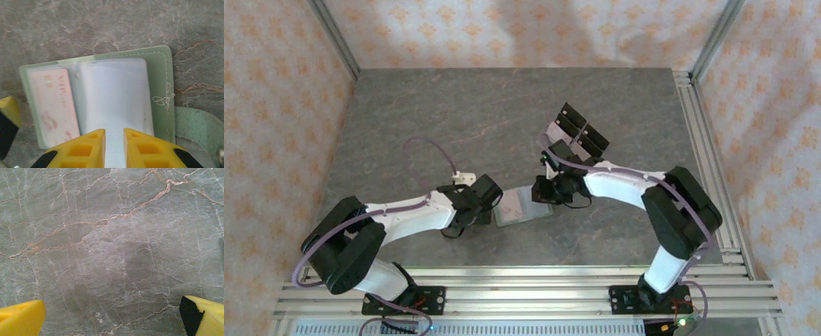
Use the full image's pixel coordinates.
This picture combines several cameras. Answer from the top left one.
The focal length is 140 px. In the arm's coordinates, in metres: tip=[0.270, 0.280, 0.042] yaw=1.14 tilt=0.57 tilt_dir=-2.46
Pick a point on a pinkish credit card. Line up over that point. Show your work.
Pinkish credit card: at (52, 105)
Spot straight below the gripper: (121, 127)
Gap right in the image ≈ -0.075 m
Gap up in the image ≈ 0.004 m
Image right, in the arm's axes = (cos(yaw), sin(yaw)) = (cos(1.14), sin(1.14)) = (0.418, 0.909)
Image up, in the arm's axes = (-sin(yaw), cos(yaw)) = (-0.909, 0.418)
Move = gap right × image right + gap up × image up = -0.075 × (0.418, 0.909) + 0.004 × (-0.909, 0.418) = (-0.035, -0.067) m
Goal = tip + move = (0.270, 0.280) + (-0.035, -0.067) = (0.235, 0.213) m
Length of the move = √((-0.035)² + (-0.067)²) = 0.076 m
Lined up before moving (within 0.02 m)? 0.076 ≥ 0.02, so no
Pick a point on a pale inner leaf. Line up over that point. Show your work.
Pale inner leaf: at (112, 91)
Spot straight below the gripper: (121, 127)
Gap right in the image ≈ -0.007 m
Gap up in the image ≈ 0.027 m
Image right, in the arm's axes = (cos(yaw), sin(yaw)) = (cos(1.14), sin(1.14)) = (0.418, 0.909)
Image up, in the arm's axes = (-sin(yaw), cos(yaw)) = (-0.909, 0.418)
Move = gap right × image right + gap up × image up = -0.007 × (0.418, 0.909) + 0.027 × (-0.909, 0.418) = (-0.027, 0.005) m
Goal = tip + move = (0.270, 0.280) + (-0.027, 0.005) = (0.243, 0.285) m
Length of the move = √((-0.027)² + 0.005²) = 0.027 m
Lined up before moving (within 0.02 m)? 0.027 ≥ 0.02, so no
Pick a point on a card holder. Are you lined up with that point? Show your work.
Card holder: at (159, 75)
Spot straight below the gripper: (121, 127)
Gap right in the image ≈ 0.024 m
Gap up in the image ≈ 0.039 m
Image right, in the arm's axes = (cos(yaw), sin(yaw)) = (cos(1.14), sin(1.14)) = (0.418, 0.909)
Image up, in the arm's axes = (-sin(yaw), cos(yaw)) = (-0.909, 0.418)
Move = gap right × image right + gap up × image up = 0.024 × (0.418, 0.909) + 0.039 × (-0.909, 0.418) = (-0.025, 0.038) m
Goal = tip + move = (0.270, 0.280) + (-0.025, 0.038) = (0.245, 0.318) m
Length of the move = √((-0.025)² + 0.038²) = 0.045 m
Lined up (within 0.02 m)? 0.045 ≥ 0.02, so no
